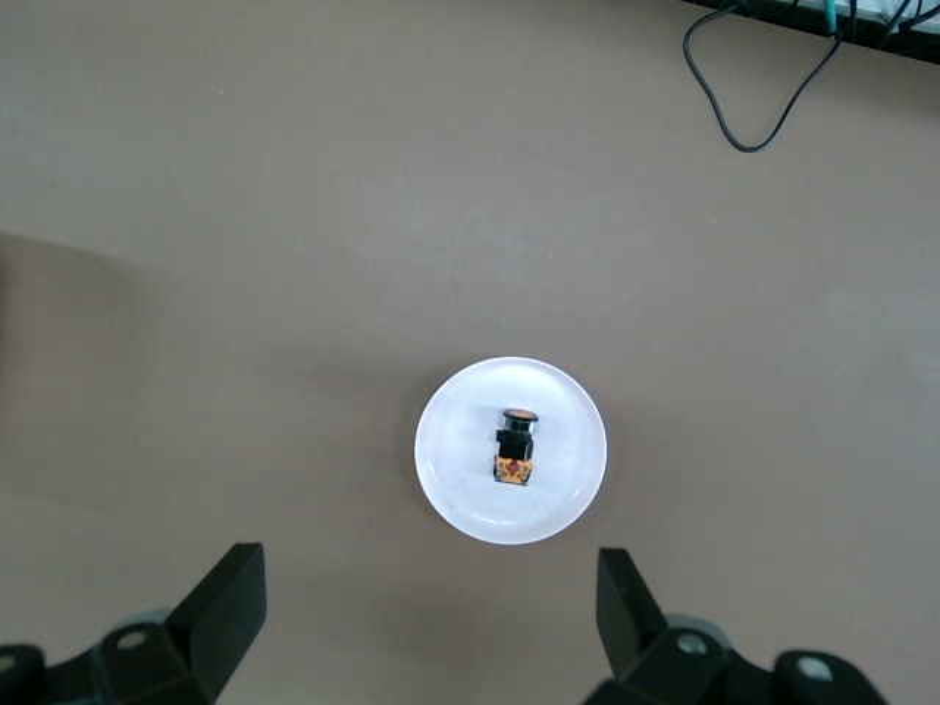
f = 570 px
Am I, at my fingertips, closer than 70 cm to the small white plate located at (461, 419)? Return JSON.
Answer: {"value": true}
